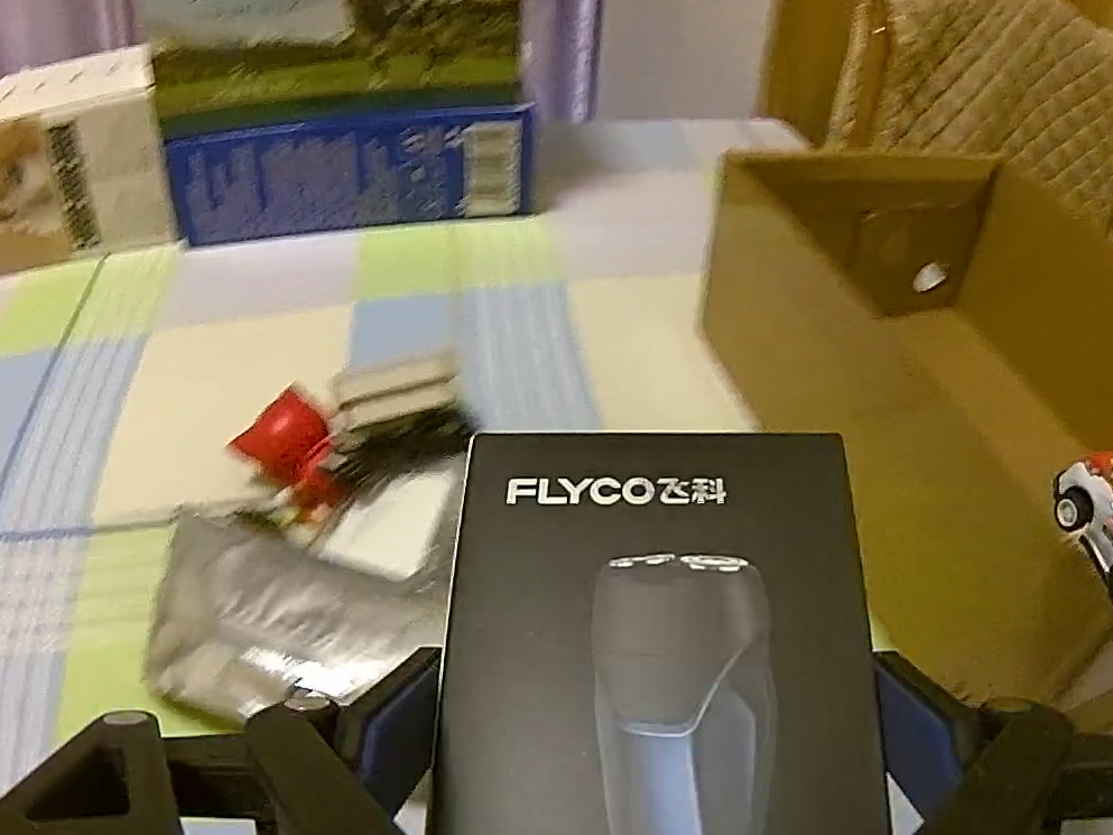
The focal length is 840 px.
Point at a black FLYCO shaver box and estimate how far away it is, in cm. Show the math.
Position in the image: (656, 669)
Edge pixels: (443, 668), (872, 674)
Span in pixels = √((872 - 443)² + (674 - 668)²) = 429 px
Actual span ≈ 7.0 cm
Depth = focal length × actual span / span in pixels = 840 × 7.0 / 429 = 13.7 cm
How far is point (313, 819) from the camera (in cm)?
6.7
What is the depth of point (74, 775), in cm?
6.9
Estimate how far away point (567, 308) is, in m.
0.531
